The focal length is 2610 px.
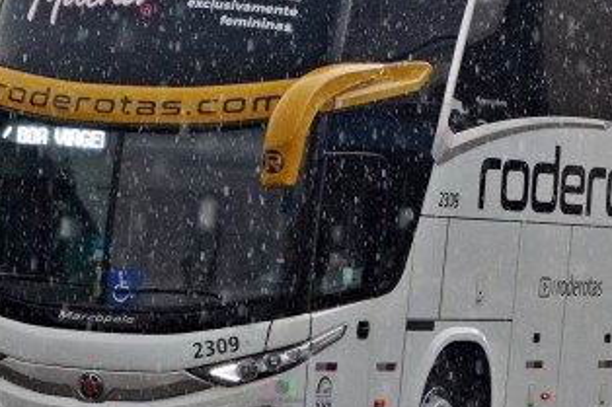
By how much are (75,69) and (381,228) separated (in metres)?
2.06

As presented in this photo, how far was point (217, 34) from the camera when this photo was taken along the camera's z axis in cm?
1539

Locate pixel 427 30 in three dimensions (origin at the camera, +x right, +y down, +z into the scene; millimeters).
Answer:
(739, -1053, 15809)

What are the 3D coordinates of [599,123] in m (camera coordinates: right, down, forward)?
(1.99, -0.54, 17.59)

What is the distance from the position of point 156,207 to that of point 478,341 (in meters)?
2.58

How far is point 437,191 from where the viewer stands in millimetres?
15995

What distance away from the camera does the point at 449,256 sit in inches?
638

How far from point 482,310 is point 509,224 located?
599 mm

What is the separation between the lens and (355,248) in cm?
1546

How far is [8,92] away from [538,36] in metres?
3.51

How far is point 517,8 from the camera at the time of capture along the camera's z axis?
16.7 m

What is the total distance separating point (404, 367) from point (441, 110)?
1.59 meters

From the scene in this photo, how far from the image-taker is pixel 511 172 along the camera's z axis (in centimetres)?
1670

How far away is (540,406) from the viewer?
1730cm

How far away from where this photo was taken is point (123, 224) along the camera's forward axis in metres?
15.1

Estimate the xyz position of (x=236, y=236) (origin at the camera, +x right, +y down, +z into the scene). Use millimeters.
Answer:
(-397, 190, 15031)

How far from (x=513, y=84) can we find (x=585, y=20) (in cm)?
112

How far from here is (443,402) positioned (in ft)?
53.6
